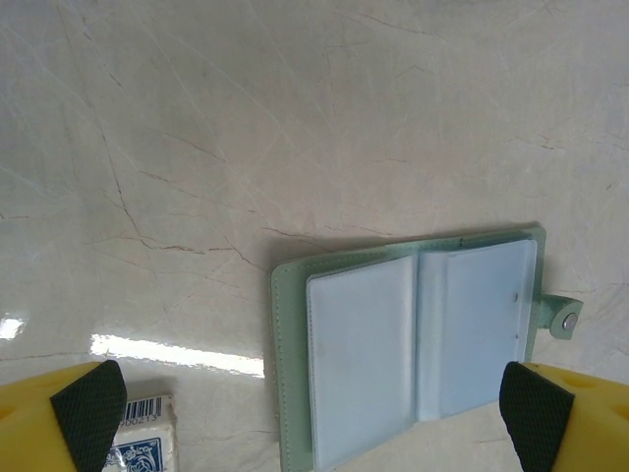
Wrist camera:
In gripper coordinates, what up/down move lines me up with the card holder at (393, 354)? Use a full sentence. The up/down move of the end effector in its own frame that lines it up with the card holder at (393, 354) is 61 mm down.
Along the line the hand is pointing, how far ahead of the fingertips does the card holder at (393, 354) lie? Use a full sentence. Moving straight along its axis, the tool tip reaches the level of the card holder at (393, 354) after 76 mm.
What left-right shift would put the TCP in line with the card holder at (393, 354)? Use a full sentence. The sideways correction needed to align the end effector with the card holder at (393, 354) is 41 mm to the right.
